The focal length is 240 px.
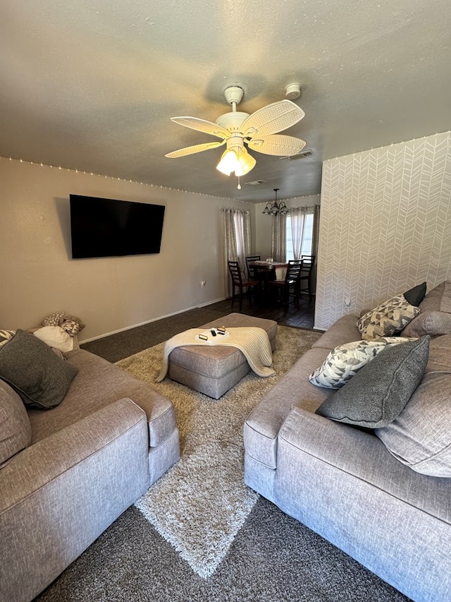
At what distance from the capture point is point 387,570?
89 cm

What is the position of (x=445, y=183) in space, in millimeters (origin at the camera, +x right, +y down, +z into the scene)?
(2405, -1281, 2664)

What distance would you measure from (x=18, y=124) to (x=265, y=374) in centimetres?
308

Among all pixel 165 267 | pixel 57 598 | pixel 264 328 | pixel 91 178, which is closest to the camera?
pixel 57 598

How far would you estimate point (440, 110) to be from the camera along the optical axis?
204 cm

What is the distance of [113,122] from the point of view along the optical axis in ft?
6.70

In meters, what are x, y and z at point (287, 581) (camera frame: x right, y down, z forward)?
(0.26, 1.16, 1.00)

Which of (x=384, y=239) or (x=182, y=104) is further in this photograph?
(x=384, y=239)

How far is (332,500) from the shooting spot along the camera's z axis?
967 millimetres

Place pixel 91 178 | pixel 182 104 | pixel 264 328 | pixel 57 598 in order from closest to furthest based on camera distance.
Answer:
pixel 57 598, pixel 182 104, pixel 264 328, pixel 91 178

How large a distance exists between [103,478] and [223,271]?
4944 millimetres

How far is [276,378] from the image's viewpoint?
2428mm

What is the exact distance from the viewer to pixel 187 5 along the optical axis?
1076mm

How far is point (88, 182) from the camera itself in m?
3.38

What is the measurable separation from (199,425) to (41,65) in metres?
2.50

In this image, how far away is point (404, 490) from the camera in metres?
0.83

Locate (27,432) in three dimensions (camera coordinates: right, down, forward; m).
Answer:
(-0.86, 0.57, 1.05)

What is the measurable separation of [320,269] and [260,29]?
9.50 feet

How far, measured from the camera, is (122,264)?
3881 millimetres

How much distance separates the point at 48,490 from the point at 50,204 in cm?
329

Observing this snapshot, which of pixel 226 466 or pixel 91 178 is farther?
pixel 91 178

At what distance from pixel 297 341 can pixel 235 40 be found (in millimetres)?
2946

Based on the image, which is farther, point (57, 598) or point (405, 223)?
point (405, 223)
